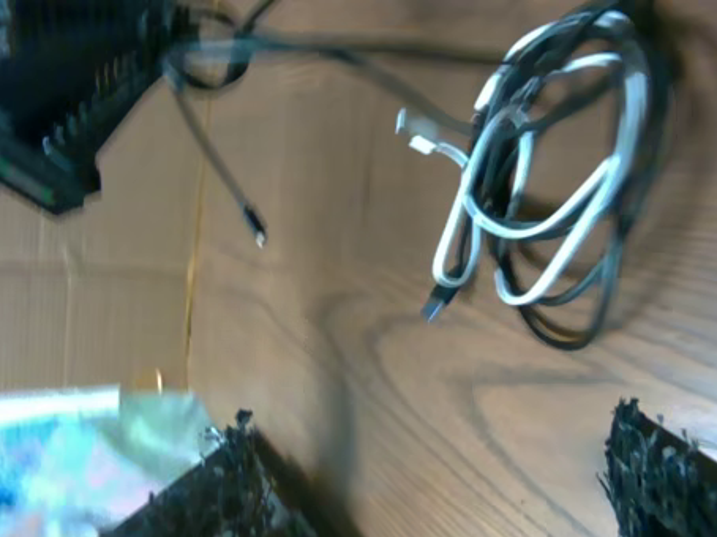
> Compute the distance between the fingertips and the coil at (550, 198). (in centimetres) Reply in plain English.
Roughly 19.3 cm.
